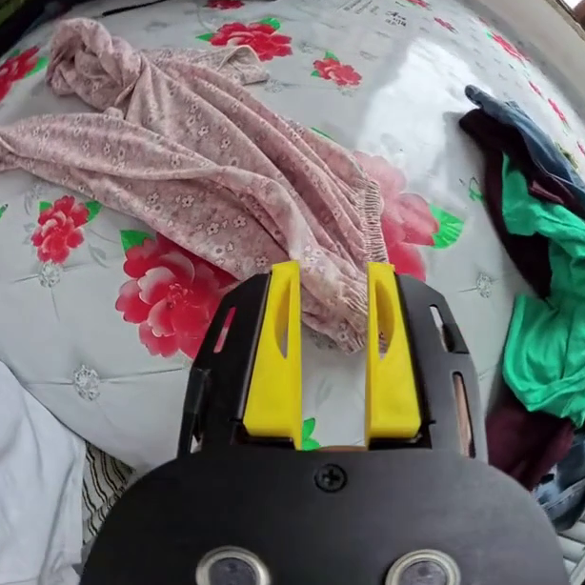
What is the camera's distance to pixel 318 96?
13.55 inches

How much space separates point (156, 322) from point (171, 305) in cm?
2.4

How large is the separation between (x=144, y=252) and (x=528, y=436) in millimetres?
539

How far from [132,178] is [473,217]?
473mm

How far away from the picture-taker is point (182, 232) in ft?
0.845

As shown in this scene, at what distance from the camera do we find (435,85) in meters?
0.413

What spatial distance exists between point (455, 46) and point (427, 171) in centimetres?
65.2

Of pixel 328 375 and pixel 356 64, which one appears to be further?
pixel 356 64

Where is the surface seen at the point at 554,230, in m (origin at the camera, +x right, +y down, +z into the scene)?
(0.396, -0.087, 0.273)

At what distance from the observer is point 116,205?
0.851 feet

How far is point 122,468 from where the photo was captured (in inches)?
8.67

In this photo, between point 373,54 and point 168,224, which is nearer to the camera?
point 168,224

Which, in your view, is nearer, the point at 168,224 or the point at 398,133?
the point at 168,224

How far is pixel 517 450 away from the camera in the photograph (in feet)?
0.817

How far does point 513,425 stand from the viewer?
0.258 metres

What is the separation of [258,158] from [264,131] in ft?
0.143

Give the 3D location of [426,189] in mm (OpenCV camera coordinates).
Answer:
(196, -151, 342)

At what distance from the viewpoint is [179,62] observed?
0.279 m

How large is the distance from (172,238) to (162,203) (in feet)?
0.143

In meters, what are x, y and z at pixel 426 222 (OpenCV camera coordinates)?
(0.184, -0.095, 0.330)

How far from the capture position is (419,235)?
1.061 ft
